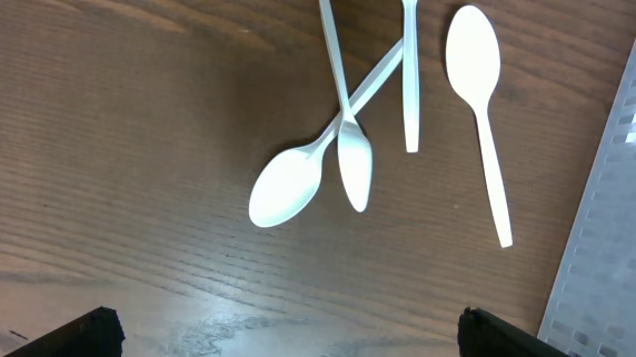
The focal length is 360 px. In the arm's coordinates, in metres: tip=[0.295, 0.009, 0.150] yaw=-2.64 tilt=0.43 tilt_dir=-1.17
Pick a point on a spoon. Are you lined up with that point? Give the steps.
Spoon: at (473, 43)
Where the gripper would land: (273, 241)
Offset right in the image ≈ 0.132 m
Offset up in the image ≈ 0.136 m
Image right, in the arm's axes = (cos(yaw), sin(yaw)) = (cos(-2.64), sin(-2.64)) = (-0.877, -0.481)
Image up, in the arm's axes = (-sin(yaw), cos(yaw)) = (0.481, -0.877)
Move = offset right × image right + offset up × image up = 0.132 × (-0.877, -0.481) + 0.136 × (0.481, -0.877) = (-0.050, -0.183) m
New position = tip + move = (0.295, 0.009) + (-0.050, -0.183) = (0.245, -0.174) m
Length of the move = √((-0.050)² + (-0.183)²) = 0.190 m
Lined up (within 0.02 m)? 0.190 ≥ 0.02, so no
